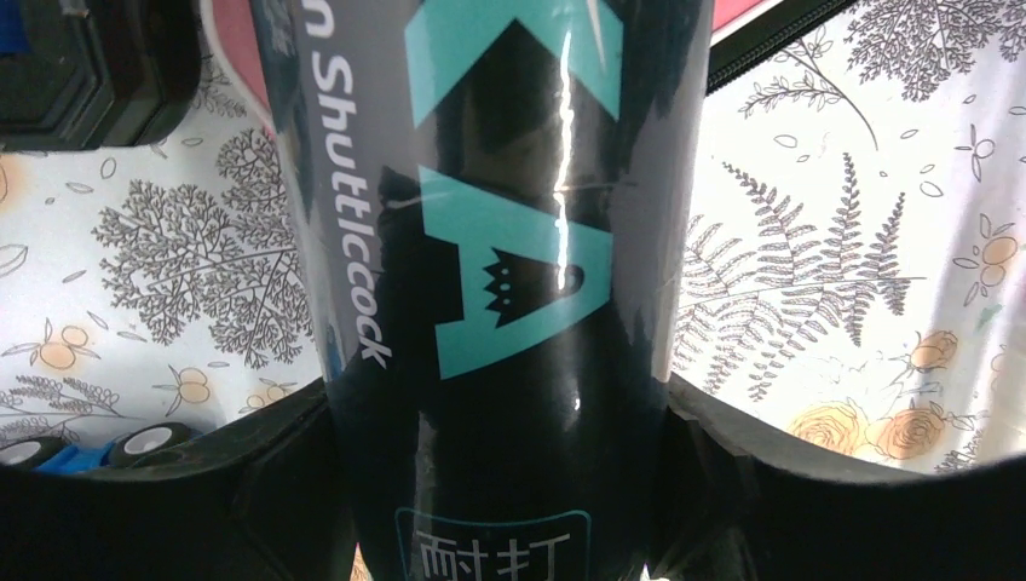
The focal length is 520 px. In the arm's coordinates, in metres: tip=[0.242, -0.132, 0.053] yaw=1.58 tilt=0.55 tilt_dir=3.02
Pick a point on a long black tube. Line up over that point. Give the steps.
Long black tube: pixel (496, 242)
Spot straight below the gripper: (508, 361)
Offset right in the image ≈ -0.006 m
Offset up in the image ≈ 0.052 m
Image right, in the arm's axes = (cos(yaw), sin(yaw)) = (cos(1.58), sin(1.58)) = (-0.009, 1.000)
Image up, in the arm's axes = (-sin(yaw), cos(yaw)) = (-1.000, -0.009)
Move = offset right × image right + offset up × image up = -0.006 × (-0.009, 1.000) + 0.052 × (-1.000, -0.009) = (-0.052, -0.006) m
Target = tip + move = (0.242, -0.132) + (-0.052, -0.006) = (0.190, -0.138) m
Length of the move = √((-0.052)² + (-0.006)²) = 0.052 m
Already lined up (within 0.02 m)? 0.052 ≥ 0.02, so no
